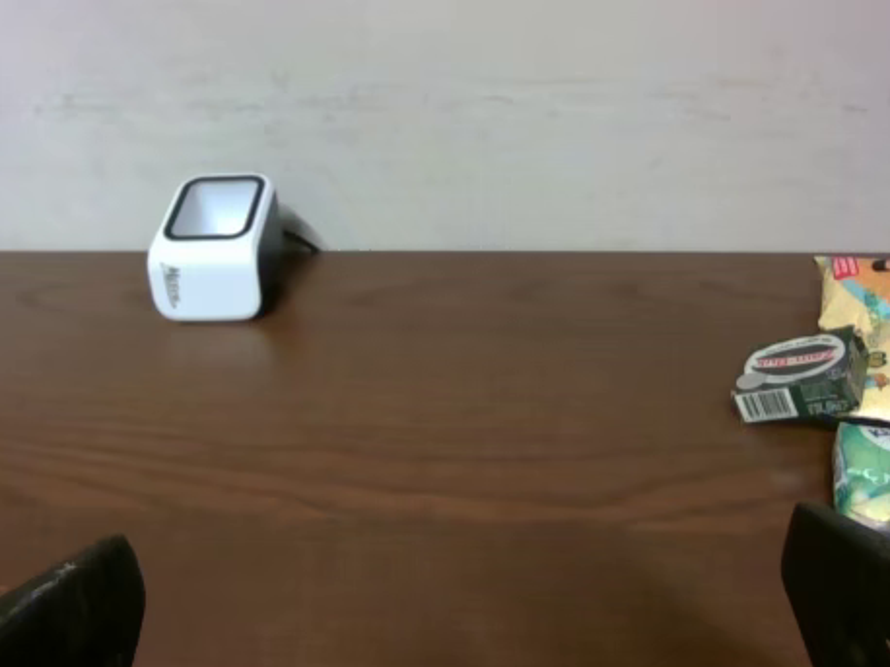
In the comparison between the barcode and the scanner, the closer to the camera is the barcode.
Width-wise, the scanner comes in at 3.9 inches.
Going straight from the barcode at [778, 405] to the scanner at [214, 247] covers 15.6 inches.
